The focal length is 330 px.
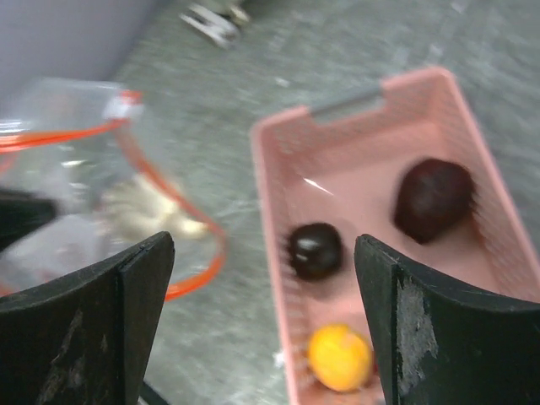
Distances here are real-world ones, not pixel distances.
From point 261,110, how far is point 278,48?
0.359 ft

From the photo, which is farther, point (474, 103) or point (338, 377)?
point (474, 103)

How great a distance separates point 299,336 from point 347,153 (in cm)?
22.1

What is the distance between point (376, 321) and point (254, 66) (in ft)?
1.541

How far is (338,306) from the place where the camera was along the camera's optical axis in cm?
35.7

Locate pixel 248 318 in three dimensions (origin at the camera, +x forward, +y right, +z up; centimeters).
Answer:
(38.6, -3.2, -13.8)

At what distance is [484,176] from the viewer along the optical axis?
0.291 meters

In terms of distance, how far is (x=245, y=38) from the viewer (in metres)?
0.534

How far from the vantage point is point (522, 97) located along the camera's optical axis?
14.74 inches

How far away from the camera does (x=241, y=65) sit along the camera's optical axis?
20.37 inches

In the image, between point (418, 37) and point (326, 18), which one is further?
point (326, 18)

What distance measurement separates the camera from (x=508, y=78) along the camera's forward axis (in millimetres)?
385

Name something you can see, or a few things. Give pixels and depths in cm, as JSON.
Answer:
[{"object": "pink basket", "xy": [268, 211], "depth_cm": 33.3}]

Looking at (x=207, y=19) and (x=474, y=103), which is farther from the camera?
(x=207, y=19)

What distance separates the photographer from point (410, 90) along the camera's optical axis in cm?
34.4

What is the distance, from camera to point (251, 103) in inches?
19.18

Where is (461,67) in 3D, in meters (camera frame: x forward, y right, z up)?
(0.407, 0.230, 0.165)
